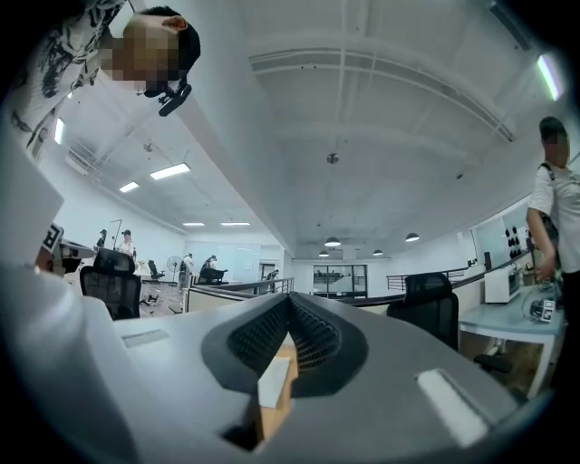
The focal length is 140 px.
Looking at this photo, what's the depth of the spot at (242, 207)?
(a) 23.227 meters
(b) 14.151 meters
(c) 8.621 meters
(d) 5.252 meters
d
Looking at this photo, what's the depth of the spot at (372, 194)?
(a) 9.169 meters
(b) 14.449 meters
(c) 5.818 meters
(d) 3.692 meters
d
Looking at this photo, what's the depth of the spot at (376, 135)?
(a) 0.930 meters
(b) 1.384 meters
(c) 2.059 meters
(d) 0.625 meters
c
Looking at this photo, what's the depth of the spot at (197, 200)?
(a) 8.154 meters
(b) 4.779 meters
b
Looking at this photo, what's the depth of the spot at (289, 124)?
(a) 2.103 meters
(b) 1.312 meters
a
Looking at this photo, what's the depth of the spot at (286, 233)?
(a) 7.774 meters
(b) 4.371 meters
b
